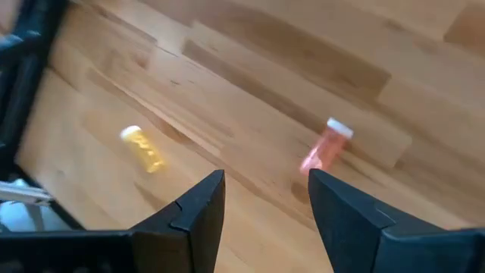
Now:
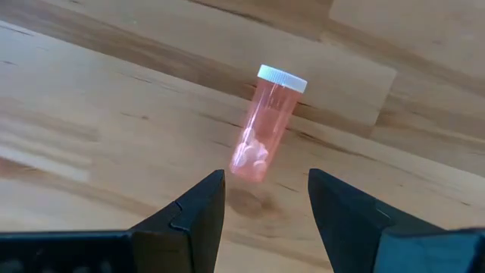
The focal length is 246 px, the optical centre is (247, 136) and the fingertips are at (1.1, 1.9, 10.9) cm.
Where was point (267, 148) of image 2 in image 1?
[322, 163]
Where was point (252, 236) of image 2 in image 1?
[301, 215]
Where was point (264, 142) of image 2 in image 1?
[322, 159]
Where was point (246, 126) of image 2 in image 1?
[313, 148]
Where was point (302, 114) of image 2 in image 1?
[351, 151]
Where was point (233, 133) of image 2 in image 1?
[306, 150]
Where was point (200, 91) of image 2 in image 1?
[294, 123]
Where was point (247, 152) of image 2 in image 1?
[311, 162]
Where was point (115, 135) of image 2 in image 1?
[241, 136]
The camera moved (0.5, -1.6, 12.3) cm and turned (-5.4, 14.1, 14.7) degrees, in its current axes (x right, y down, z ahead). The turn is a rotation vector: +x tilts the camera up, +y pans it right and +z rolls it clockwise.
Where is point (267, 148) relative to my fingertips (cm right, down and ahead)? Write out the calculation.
Same point in image 1: (322, 163)
Lens distortion: small
With the camera's turn undone = (322, 163) rotated by (5.4, -14.1, -14.7) degrees = (261, 128)
Disparity in y = 128 - 148 = -20 px
Pixels from centre = 128 - 136 = -8 px
Depth = (focal length * move down - pixels from centre * move ahead) / disparity = (246 * (-1.6) - (-8) * 12.3) / (-20) = (-393.6 - (-98.4)) / (-20) = -295.2 / (-20) = 14.8 cm
Right of the camera = (x - centre x) * depth / focal length = (267 - 247) * 14.8 / 246 = 1.2 cm
Down from the camera = (y - centre y) * depth / focal length = (148 - 136) * 14.8 / 246 = 0.7 cm
Offset = (right, down, depth) - fingertips = (1.2, 0.7, 14.8) - (1.1, 1.9, 10.9) = (0.1, -1.2, 3.9) cm
Between the fingers? no
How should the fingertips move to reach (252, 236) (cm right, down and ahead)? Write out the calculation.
Same point in image 1: (301, 215)
Lens distortion: small
With the camera's turn undone = (301, 215) rotated by (5.4, -14.1, -14.7) degrees = (254, 180)
Disparity in y = 180 - 236 = -56 px
Pixels from centre = 180 - 136 = 44 px
Depth = (focal length * move down - pixels from centre * move ahead) / disparity = (246 * (-1.6) - 44 * 12.3) / (-56) = (-393.6 - 541.2) / (-56) = -934.8 / (-56) = 16.7 cm
Right of the camera = (x - centre x) * depth / focal length = (252 - 247) * 16.7 / 246 = 0.3 cm
Down from the camera = (y - centre y) * depth / focal length = (236 - 136) * 16.7 / 246 = 6.8 cm
Offset = (right, down, depth) - fingertips = (0.3, 6.8, 16.7) - (1.1, 1.9, 10.9) = (-0.8, 4.9, 5.8) cm
Between the fingers? no
